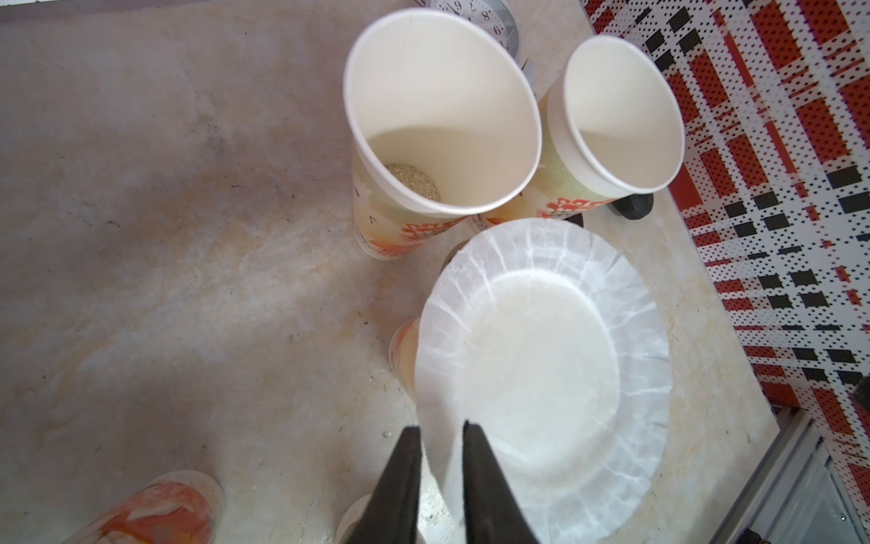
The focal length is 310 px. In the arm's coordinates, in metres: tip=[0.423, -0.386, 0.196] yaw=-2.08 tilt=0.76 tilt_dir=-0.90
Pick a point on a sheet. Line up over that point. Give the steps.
Sheet: at (541, 368)
Spot straight below the gripper: (432, 435)
Offset right in the picture ≈ 0.049 m
Offset up in the picture ≈ 0.018 m
Picture right, in the arm's axes = (cos(yaw), sin(yaw)) = (cos(-2.08), sin(-2.08)) = (-0.487, -0.873)
Picture up, in the arm's axes = (-sin(yaw), cos(yaw)) = (0.873, -0.487)
Move = offset right × picture right + offset up × picture up = 0.049 × (-0.487, -0.873) + 0.018 × (0.873, -0.487) = (-0.008, -0.052) m
Goal = tip + move = (0.423, -0.386) + (-0.008, -0.052) = (0.415, -0.438) m
Length of the move = √((-0.008)² + (-0.052)²) = 0.053 m
Lined up already (within 0.02 m)? 0.053 ≥ 0.02, so no
